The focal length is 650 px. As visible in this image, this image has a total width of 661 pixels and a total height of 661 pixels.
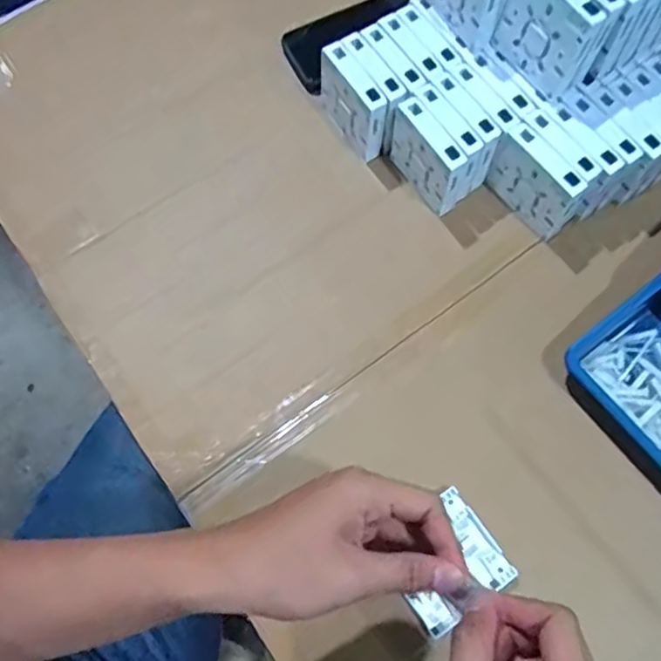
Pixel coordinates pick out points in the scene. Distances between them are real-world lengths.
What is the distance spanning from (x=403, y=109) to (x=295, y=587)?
438 millimetres

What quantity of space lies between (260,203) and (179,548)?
416 millimetres

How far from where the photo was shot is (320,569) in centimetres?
34.4

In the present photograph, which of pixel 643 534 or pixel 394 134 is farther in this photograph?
pixel 394 134

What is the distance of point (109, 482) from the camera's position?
0.58 meters

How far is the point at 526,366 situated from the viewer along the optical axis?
2.012ft

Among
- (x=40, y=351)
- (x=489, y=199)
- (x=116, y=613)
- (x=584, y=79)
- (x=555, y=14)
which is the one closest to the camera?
(x=116, y=613)

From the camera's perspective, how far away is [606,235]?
640mm

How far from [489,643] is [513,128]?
0.44 metres

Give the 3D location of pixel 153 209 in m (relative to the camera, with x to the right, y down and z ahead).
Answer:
(-0.186, -0.127, 0.681)

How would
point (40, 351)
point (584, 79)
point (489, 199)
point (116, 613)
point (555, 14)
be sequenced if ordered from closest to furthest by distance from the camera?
point (116, 613) → point (555, 14) → point (584, 79) → point (489, 199) → point (40, 351)

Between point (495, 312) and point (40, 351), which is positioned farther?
point (40, 351)

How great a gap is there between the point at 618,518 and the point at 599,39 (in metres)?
0.41

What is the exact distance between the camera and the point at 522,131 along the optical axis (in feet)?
1.93

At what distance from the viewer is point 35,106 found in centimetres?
75.9

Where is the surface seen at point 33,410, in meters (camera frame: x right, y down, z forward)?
(-0.621, 0.167, 1.355)

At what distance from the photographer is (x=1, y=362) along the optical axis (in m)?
1.38

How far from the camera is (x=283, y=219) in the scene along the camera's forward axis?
2.233 feet

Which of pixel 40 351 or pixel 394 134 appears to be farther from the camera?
pixel 40 351

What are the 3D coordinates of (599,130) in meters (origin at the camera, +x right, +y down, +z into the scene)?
(0.243, -0.181, 0.585)

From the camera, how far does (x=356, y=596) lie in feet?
1.13

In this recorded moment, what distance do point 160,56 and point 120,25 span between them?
0.06m

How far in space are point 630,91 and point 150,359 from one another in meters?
0.52
